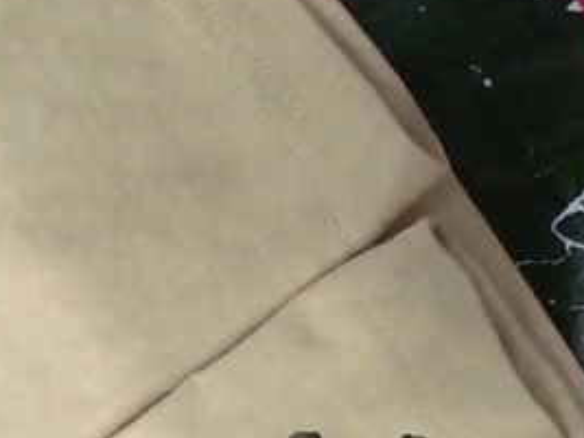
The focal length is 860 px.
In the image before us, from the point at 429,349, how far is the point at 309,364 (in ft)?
0.089

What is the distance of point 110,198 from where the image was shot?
7.57 inches

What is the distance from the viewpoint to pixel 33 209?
0.198m

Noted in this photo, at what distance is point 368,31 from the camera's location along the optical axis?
0.178 m

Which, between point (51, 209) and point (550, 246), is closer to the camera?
point (550, 246)

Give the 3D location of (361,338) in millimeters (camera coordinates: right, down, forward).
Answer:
(15, 26, 183)

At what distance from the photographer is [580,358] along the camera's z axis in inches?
6.82

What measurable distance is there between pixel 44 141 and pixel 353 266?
0.073 meters

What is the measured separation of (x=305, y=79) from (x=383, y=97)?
1.6cm

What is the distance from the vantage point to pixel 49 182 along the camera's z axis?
0.196 meters

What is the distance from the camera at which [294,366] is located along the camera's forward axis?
0.618 ft

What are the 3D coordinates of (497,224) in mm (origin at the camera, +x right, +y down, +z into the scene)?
(42, 1, 175)

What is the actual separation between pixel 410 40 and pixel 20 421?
12.6 centimetres

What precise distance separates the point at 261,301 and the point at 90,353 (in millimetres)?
44

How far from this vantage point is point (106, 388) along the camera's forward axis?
201mm

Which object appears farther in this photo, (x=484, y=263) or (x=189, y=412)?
(x=189, y=412)

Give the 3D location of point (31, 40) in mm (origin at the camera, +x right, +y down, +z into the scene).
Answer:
(-54, -37, 192)

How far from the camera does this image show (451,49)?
174 millimetres

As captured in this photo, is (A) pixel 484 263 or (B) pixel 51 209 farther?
(B) pixel 51 209

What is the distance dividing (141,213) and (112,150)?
0.047ft

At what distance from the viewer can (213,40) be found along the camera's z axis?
0.182 metres
